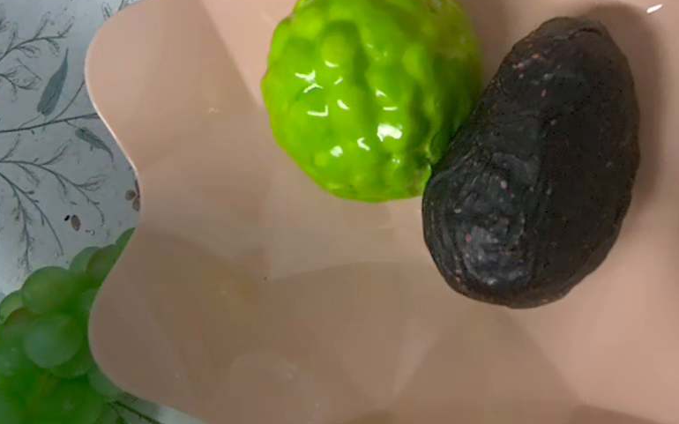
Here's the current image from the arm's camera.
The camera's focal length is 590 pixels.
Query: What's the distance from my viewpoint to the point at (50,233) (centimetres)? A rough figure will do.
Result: Roughly 35 cm.
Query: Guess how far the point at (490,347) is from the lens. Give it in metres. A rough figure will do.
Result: About 0.20 m.
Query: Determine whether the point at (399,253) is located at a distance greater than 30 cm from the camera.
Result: No
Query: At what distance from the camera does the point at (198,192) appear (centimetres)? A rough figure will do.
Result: 25 cm.
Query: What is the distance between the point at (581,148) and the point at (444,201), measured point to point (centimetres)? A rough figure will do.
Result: Best guess: 4 cm.
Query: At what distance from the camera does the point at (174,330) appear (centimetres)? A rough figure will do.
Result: Roughly 23 cm from the viewpoint.
